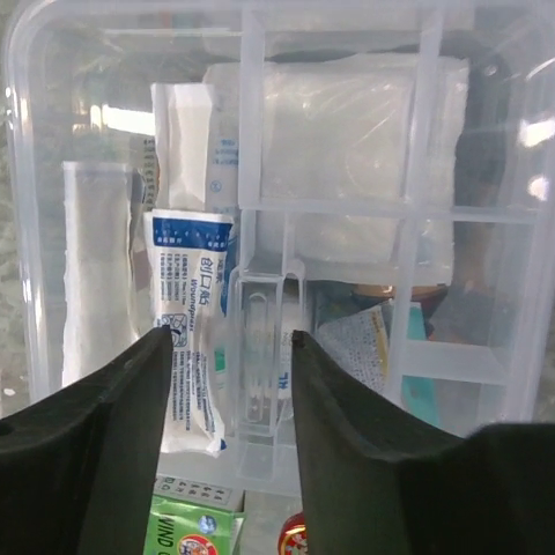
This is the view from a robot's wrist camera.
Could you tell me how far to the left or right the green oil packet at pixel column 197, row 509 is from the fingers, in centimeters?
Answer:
From here, 1.2 cm left.
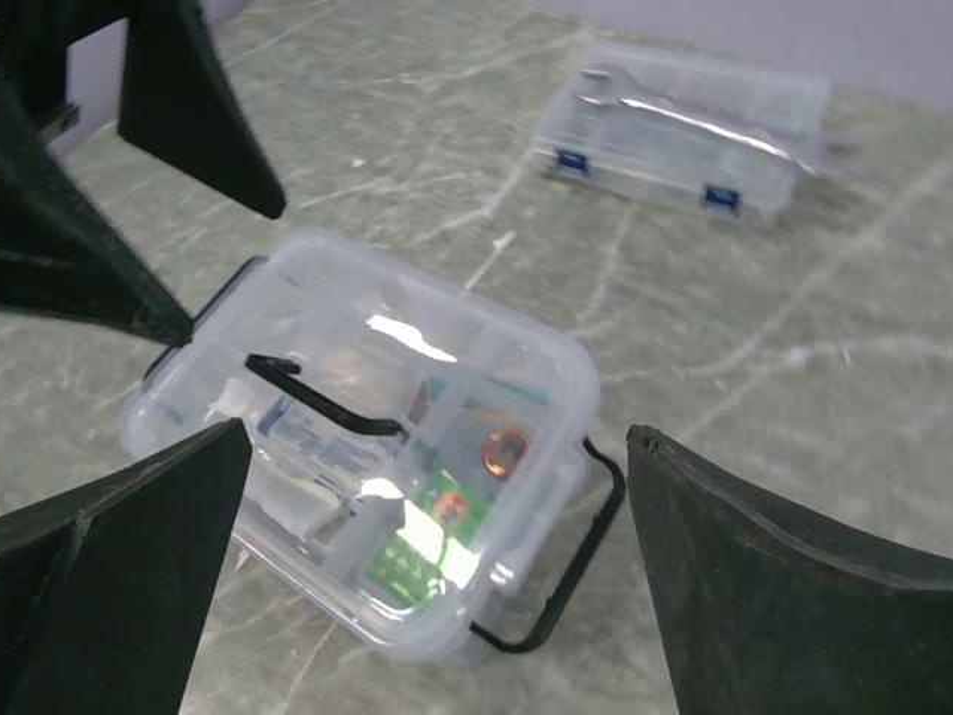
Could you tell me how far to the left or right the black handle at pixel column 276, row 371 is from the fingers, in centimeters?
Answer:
From here, 8.0 cm left.
